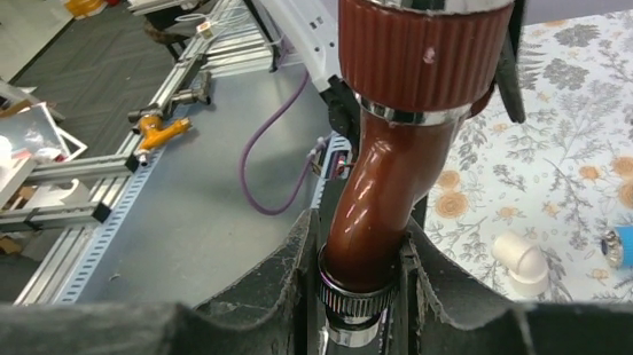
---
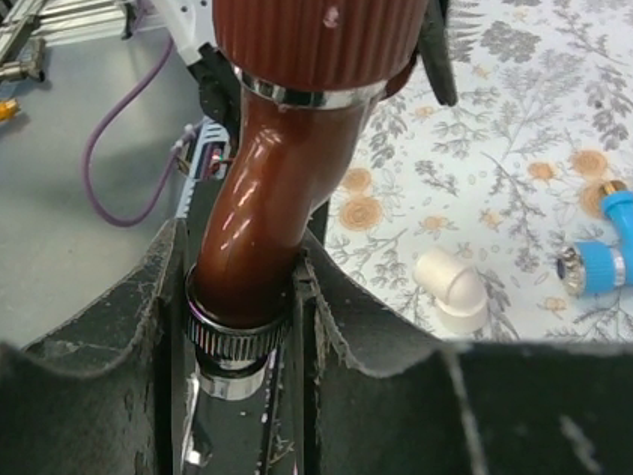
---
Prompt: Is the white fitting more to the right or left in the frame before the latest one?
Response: Right

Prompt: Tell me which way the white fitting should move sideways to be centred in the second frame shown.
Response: Left

